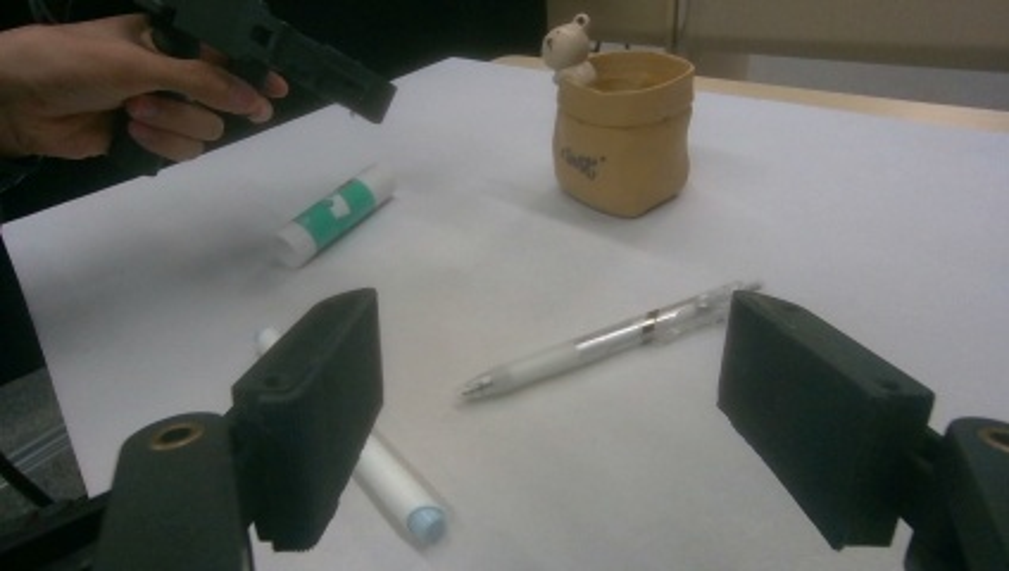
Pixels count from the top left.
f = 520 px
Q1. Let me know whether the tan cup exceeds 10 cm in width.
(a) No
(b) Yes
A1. a

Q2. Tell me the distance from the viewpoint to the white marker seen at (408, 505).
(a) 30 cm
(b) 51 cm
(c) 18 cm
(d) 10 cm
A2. c

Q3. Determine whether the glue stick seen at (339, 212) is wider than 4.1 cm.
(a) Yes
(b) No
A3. b

